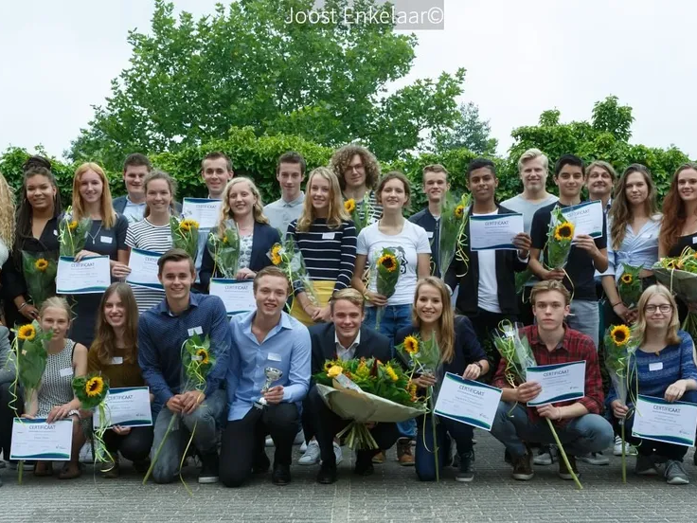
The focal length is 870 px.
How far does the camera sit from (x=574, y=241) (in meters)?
6.36

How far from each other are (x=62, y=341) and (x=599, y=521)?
369cm

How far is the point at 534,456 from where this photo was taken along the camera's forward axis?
6.45 metres

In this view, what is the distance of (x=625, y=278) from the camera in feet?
20.9

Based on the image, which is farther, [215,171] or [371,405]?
[215,171]

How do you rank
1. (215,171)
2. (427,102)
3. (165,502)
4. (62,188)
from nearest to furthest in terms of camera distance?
(165,502)
(215,171)
(62,188)
(427,102)

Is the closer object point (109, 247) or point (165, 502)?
point (165, 502)

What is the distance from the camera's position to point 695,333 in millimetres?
6387

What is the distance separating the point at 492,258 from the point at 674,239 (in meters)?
1.37

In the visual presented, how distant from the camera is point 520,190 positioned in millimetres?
9645

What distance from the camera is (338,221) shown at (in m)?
6.53

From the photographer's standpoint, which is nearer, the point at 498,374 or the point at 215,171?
the point at 498,374

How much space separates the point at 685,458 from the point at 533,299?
70.7 inches

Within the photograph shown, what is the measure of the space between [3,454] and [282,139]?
19.4ft

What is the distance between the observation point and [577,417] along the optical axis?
18.1 feet

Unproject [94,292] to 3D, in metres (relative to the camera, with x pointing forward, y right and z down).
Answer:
(6.45, -1.89, 0.23)

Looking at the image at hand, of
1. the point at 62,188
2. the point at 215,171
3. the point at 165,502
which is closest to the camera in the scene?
the point at 165,502

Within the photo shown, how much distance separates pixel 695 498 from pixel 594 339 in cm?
173

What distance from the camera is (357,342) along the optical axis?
576cm

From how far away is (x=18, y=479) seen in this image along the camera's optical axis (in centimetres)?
575

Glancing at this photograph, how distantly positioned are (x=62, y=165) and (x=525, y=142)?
6.99 metres

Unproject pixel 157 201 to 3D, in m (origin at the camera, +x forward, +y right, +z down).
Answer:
(6.83, -1.50, -0.47)

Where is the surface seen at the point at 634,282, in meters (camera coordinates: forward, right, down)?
(6.37, 2.12, 0.16)
